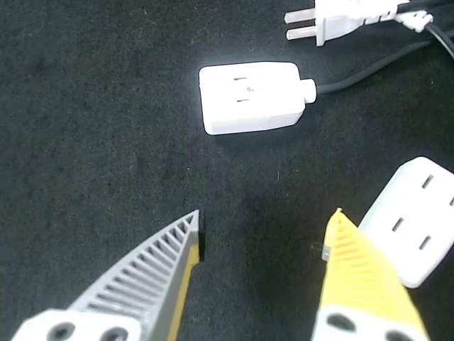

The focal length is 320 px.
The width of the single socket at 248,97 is 1.3 inches.
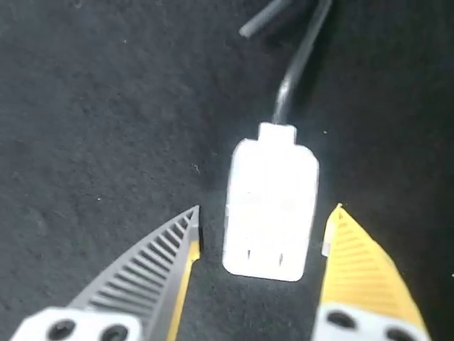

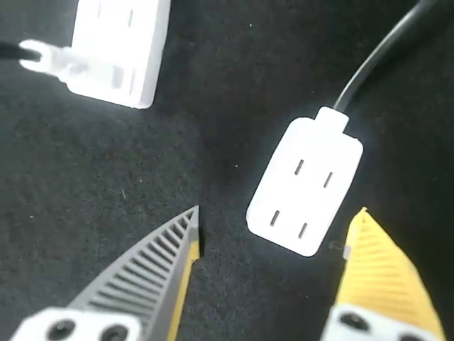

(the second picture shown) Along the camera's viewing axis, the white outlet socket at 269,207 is 4.5 inches out.
